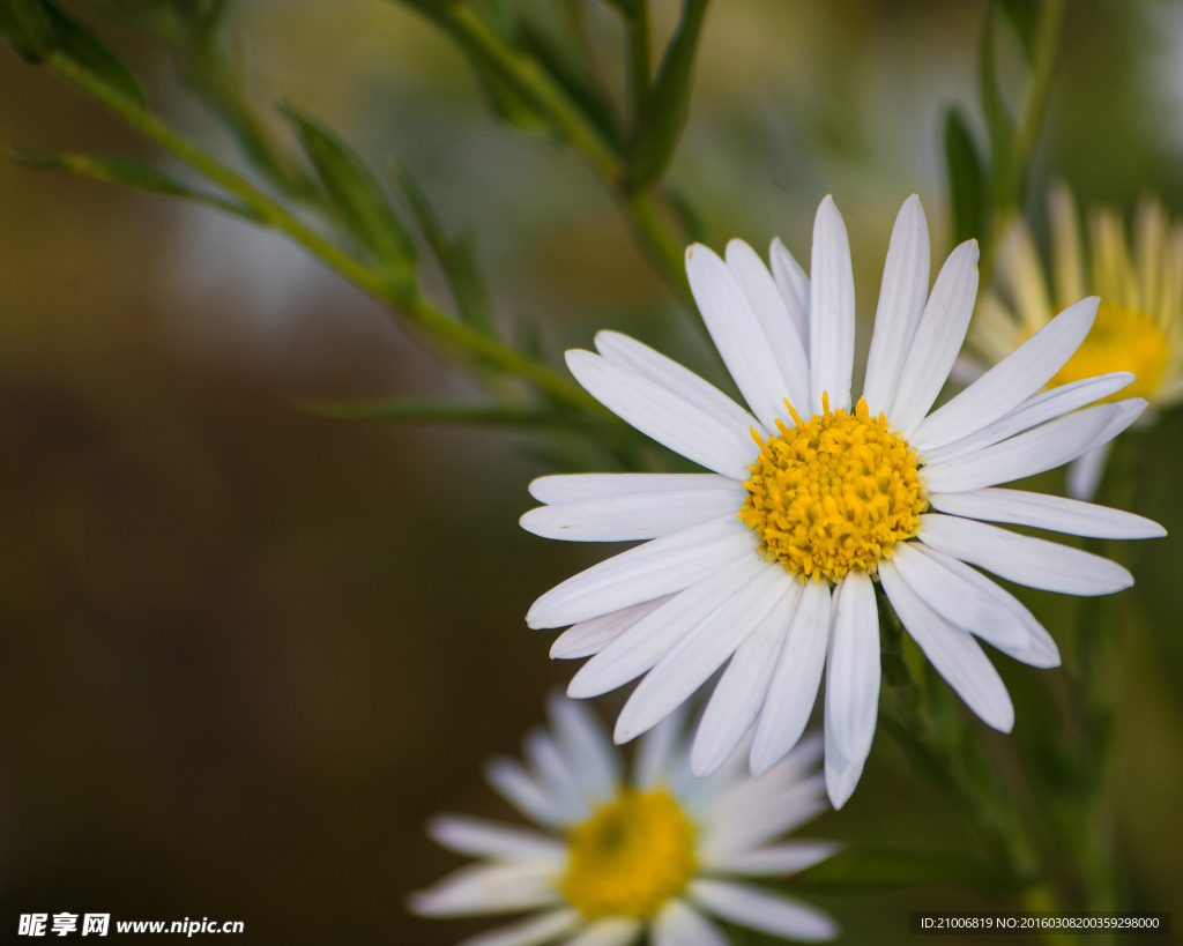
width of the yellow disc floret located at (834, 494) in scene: 1.2 cm
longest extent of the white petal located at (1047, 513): 1.4 cm
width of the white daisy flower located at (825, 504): 4.1 cm
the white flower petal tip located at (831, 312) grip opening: 0.3 cm
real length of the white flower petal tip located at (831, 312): 1.4 cm
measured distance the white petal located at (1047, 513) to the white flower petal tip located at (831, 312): 1.9 cm
